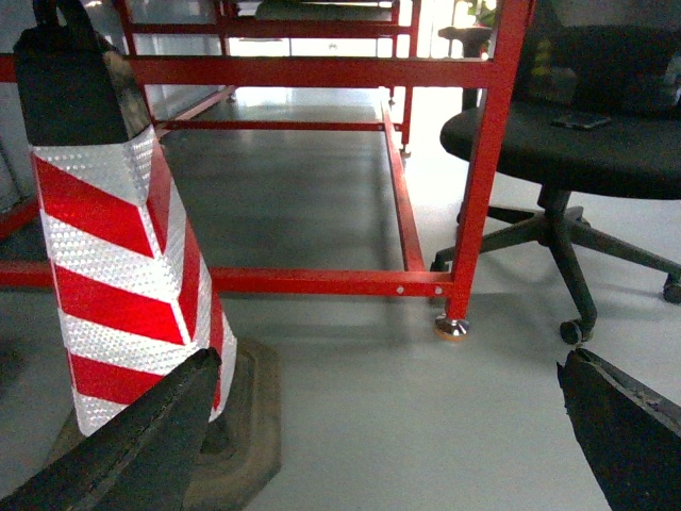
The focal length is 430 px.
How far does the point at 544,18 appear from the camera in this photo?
3.711 ft

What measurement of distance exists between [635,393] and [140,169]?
0.537 metres

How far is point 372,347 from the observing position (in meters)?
0.954

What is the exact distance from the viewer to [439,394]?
84.1cm

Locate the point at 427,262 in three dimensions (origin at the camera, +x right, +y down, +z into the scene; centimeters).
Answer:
(23.6, -0.8, 126.4)

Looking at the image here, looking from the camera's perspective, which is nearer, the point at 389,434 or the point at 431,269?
the point at 389,434

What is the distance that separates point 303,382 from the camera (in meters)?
0.863

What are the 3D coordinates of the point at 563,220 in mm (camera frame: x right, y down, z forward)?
(557, -114, 1096)

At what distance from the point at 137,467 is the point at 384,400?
0.793 meters

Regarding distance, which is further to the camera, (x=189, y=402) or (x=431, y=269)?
(x=431, y=269)

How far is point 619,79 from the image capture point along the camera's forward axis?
1.076 metres

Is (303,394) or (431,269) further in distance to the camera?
(431,269)

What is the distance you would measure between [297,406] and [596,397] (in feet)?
2.560

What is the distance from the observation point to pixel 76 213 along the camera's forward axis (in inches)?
19.43

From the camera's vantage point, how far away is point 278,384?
82.2 centimetres

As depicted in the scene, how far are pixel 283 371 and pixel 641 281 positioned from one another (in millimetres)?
1019

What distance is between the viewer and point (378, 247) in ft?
4.358
